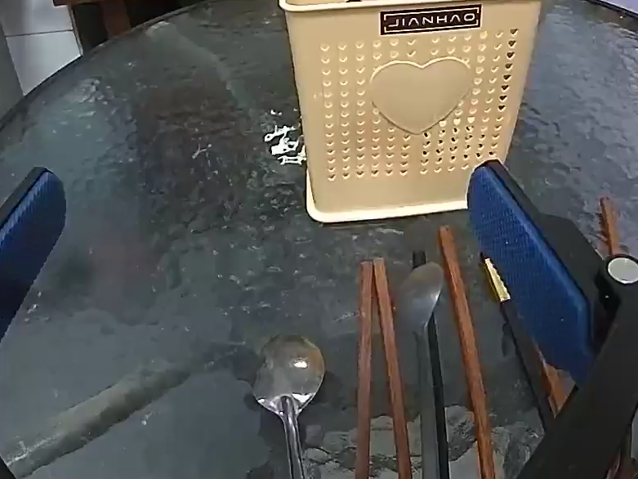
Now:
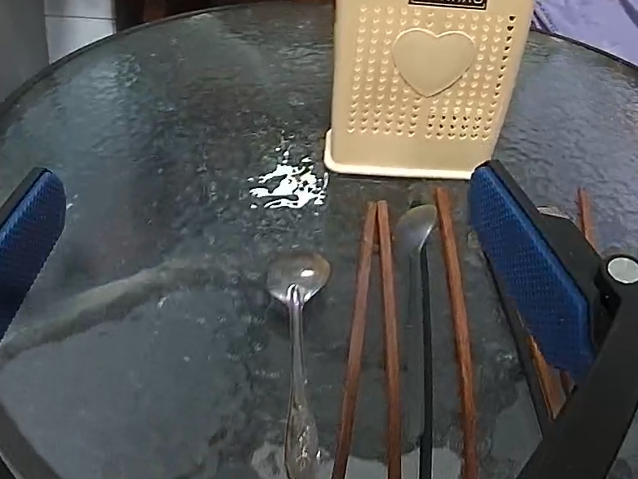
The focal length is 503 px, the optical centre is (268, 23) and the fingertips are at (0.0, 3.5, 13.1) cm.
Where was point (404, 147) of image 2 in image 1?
[397, 187]
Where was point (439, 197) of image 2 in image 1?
[443, 239]
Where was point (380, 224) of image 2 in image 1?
[378, 290]
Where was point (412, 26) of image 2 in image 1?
[390, 59]
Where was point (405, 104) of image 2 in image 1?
[392, 143]
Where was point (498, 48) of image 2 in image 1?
[499, 68]
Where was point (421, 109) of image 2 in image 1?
[412, 146]
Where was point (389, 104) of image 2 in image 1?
[373, 145]
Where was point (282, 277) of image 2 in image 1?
[275, 370]
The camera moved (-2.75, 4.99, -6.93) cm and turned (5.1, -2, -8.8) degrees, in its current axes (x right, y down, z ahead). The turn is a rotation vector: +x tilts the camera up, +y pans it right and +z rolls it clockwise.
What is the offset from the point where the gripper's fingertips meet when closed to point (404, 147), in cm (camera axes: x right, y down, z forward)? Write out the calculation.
Same point in image 1: (397, 187)
Lens distortion: large, but it has little effect on this depth
With the camera's turn undone = (397, 187) rotated by (-5.1, 2, 8.8) degrees = (389, 260)
Parallax in y = 260 - 147 = 113 px
Pixels from centre = 260 - 23 = 237 px
Depth = (focal length * move down - pixels from centre * move ahead) / parallax = (503 * 4.99 - 237 * (-6.93)) / 113 = (2509.97 - (-1642.41)) / 113 = 4152.38 / 113 = 36.7 cm
Right of the camera: about 10.5 cm
Down from the camera: about 9.5 cm
From the fingertips = (right, down, depth) - fingertips = (10.5, 9.5, 36.7) - (0.0, 3.5, 13.1) = (10.5, 6.0, 23.6) cm
Between the fingers? no
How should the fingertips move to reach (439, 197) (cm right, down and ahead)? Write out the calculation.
Same point in image 1: (443, 239)
Lens distortion: too large to triangulate
Estimated depth: about 33.0 cm
Right of the camera: about 12.2 cm
Down from the camera: about 12.4 cm
From the fingertips = (right, down, depth) - fingertips = (12.2, 12.4, 33.0) - (0.0, 3.5, 13.1) = (12.2, 8.9, 19.9) cm
Between the fingers? no
